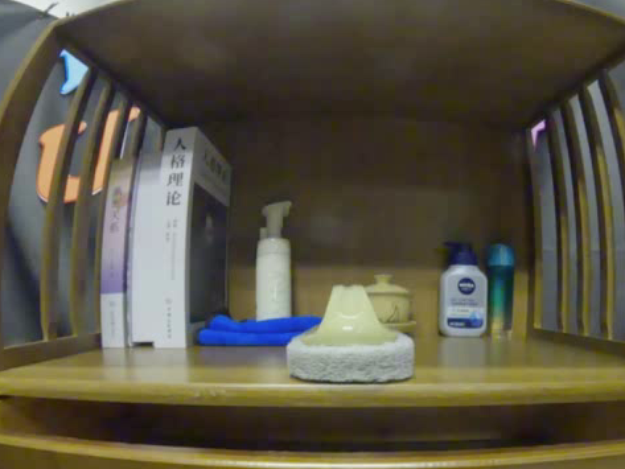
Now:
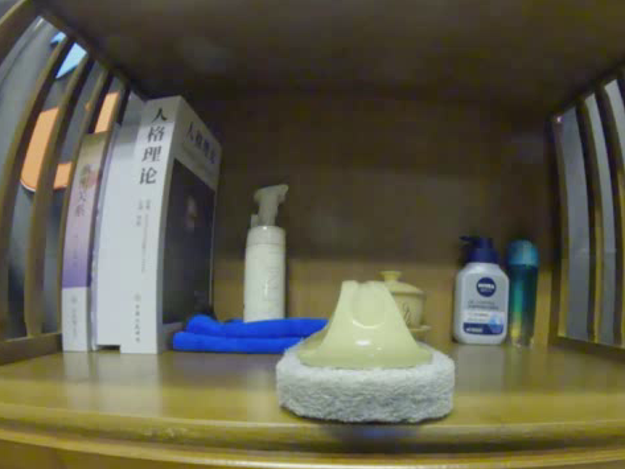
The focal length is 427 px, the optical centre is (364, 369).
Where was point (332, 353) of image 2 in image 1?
[323, 335]
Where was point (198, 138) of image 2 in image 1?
[212, 162]
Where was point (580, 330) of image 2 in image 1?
[551, 322]
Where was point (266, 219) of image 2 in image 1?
[273, 232]
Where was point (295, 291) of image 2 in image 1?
[300, 294]
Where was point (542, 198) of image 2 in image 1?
[518, 205]
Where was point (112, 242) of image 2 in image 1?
[144, 255]
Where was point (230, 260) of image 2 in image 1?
[243, 268]
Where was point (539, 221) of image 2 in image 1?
[516, 226]
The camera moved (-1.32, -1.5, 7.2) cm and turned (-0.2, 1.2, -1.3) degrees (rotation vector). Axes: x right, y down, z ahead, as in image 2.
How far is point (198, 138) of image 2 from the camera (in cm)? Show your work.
In image 1: (212, 162)
Lens distortion: too large to triangulate
Depth ≈ 35.4 cm
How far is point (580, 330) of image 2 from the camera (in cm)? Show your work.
In image 1: (551, 322)
Lens distortion: too large to triangulate
Depth ≈ 43.8 cm
